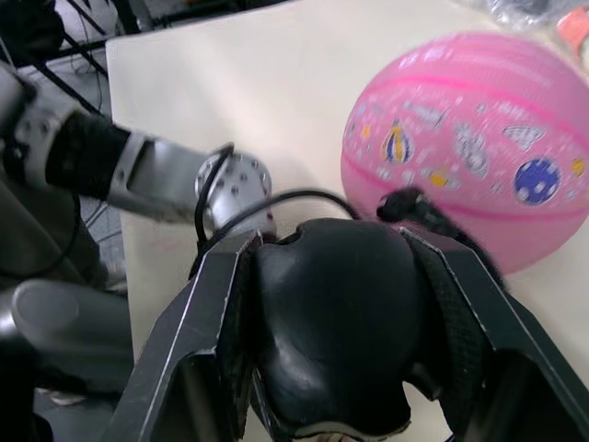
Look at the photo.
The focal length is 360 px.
Q1. Need the farther of the black handle @ (335,322) and the spot at pixel (135,166) from the camera.
A1. The spot at pixel (135,166).

Q2. Looking at this photo, is the spot at pixel (146,175) farther from the camera than the spot at pixel (413,293)? Write 1 for yes and 0 for no.
A2. 1

Q3. What's the z-distance of the spot at pixel (570,133) from the camera? A rough figure will do.
A3. 8 inches.

Q4. how about the spot at pixel (362,315), is it farther than 5.8 inches from the camera
Write 1 for yes and 0 for no.
A4. 0

Q5. From the camera, how far is the spot at pixel (407,378)? A rough figure will do.
A5. 3 inches.

Q6. If you measured straight from the spot at pixel (570,133) to the black handle @ (335,322) with a ruler, what would you get? A rough figure will do.
A6. 8 inches.

